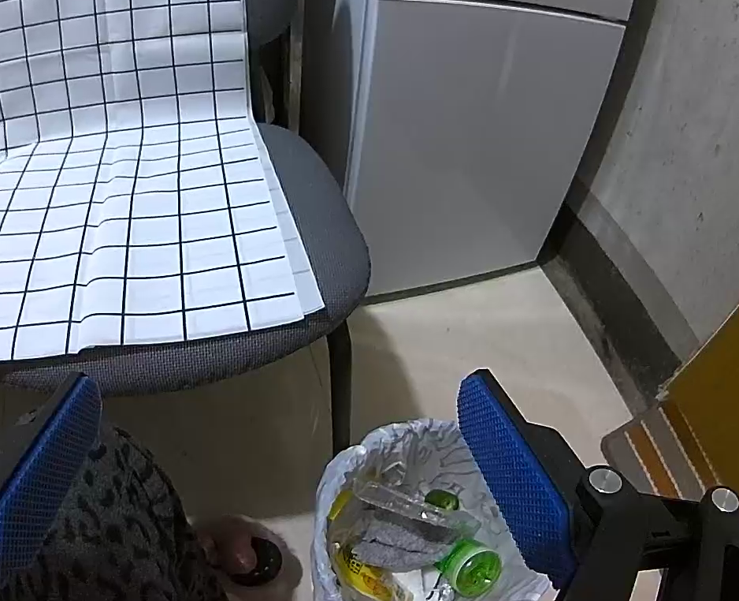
The distance between the lens and the spot at <227, 537> is 58.5 centimetres.
The camera's distance to the spot at <410, 337> comes out to 97.4 centimetres.
From the camera, the spot at <649, 368> is more distant than the spot at <151, 113> by 38.9 centimetres.
The spot at <506, 235> is at a depth of 103.2 centimetres.
The estimated depth of the spot at <134, 246> from the camera is 39.0 centimetres.
